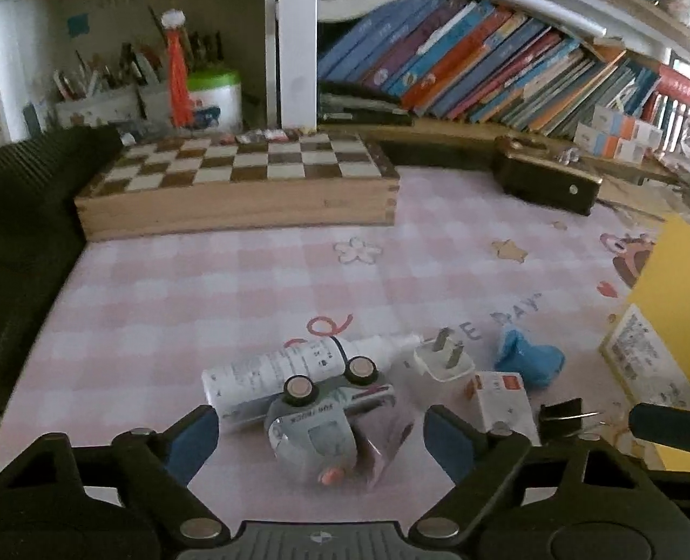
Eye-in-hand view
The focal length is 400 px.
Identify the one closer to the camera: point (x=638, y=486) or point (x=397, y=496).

point (x=638, y=486)

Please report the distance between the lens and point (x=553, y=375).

212 millimeters

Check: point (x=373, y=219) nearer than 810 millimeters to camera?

yes

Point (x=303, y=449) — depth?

155 millimeters

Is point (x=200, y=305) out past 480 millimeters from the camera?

no

